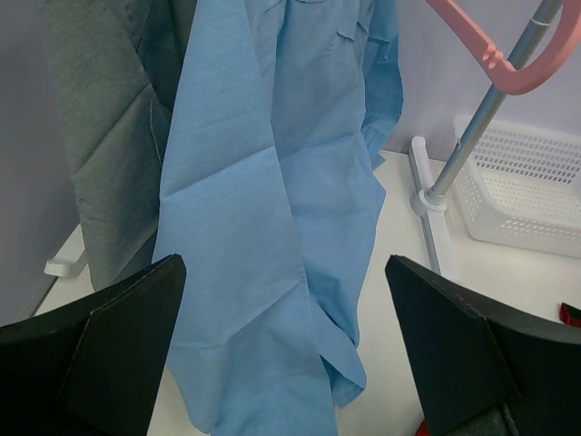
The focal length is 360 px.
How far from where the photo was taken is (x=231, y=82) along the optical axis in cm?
19.6

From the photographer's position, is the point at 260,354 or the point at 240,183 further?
the point at 260,354

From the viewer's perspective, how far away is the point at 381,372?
42.3cm

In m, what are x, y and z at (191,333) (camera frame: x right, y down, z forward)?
(-0.075, 0.084, 0.263)

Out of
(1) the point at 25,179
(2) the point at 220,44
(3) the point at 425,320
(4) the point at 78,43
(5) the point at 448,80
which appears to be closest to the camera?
(3) the point at 425,320

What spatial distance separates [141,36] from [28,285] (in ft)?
1.212

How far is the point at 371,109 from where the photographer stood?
0.650 m

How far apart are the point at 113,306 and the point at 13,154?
0.404 meters

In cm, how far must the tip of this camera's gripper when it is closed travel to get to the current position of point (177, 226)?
10.9

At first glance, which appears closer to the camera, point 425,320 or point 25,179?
point 425,320

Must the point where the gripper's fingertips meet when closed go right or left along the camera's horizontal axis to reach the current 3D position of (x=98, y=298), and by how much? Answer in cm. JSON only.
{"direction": "left", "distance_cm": 5.2}

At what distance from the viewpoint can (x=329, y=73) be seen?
360mm

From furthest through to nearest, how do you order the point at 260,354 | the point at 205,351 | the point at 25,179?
the point at 25,179 > the point at 260,354 > the point at 205,351

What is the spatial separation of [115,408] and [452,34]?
685 millimetres

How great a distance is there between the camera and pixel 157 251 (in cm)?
24.7

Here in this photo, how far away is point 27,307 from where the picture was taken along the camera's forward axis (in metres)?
0.425

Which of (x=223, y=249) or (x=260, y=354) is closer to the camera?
(x=223, y=249)

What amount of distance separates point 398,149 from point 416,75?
15.7 cm

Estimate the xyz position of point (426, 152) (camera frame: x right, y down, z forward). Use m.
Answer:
(0.269, -0.138, 0.706)

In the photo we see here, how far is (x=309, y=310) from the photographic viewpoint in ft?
1.059

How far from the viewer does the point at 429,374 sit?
108mm

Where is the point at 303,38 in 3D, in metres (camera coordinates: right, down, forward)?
(0.009, -0.147, 0.282)

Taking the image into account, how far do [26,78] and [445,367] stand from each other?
0.479 metres

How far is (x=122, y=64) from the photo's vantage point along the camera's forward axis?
0.226m

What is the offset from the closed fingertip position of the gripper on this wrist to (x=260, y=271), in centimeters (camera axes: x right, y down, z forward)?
(-2.2, 1.9, 12.5)

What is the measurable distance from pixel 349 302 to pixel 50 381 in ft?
1.157

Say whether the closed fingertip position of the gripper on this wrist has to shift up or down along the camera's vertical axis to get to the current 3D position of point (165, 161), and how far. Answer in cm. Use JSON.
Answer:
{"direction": "up", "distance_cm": 5.6}
